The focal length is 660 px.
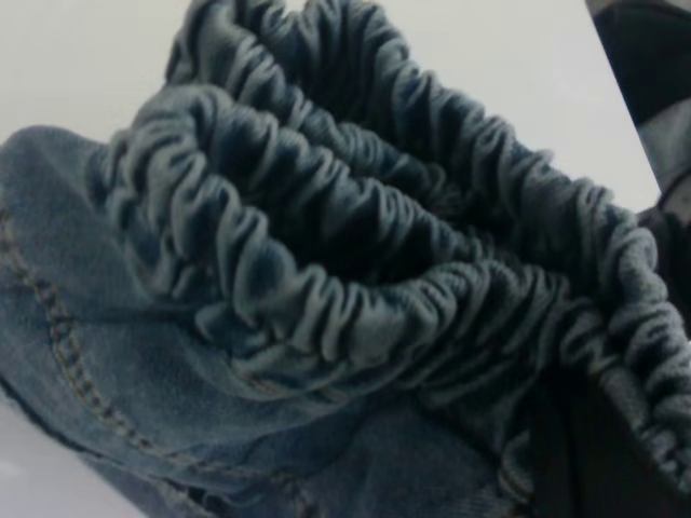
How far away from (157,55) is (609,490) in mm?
358

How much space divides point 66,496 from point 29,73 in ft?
0.676

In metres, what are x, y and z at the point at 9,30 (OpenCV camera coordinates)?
(-0.175, -0.120, 0.339)

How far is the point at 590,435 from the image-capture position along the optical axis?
100 millimetres

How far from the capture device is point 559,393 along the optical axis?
0.114 metres

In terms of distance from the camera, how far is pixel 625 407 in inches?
4.21

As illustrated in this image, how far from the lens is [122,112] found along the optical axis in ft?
1.165

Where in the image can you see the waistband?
[356, 248]

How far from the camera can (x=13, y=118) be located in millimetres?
326

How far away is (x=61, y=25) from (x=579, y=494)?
36.1cm

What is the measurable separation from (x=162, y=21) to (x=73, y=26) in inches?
2.02

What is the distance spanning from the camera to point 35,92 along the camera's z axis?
334 mm

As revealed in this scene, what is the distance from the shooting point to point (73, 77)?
13.68 inches

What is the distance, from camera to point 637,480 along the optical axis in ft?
0.291

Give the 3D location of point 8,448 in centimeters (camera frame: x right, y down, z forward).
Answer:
(-14.4, 7.6, 27.8)
